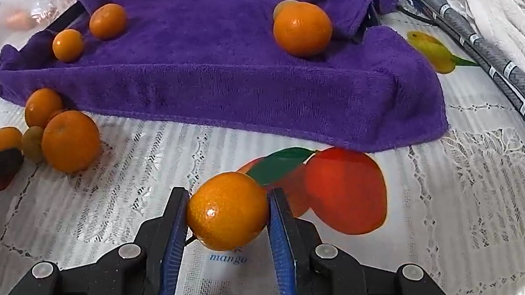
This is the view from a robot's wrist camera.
the larger orange @ column 228, row 210 real width: 3 centimeters
the purple towel @ column 197, row 55 to the larger orange @ column 228, row 210 straight line: 15 centimeters
less depth (the larger orange @ column 228, row 210 vs the purple towel): the larger orange
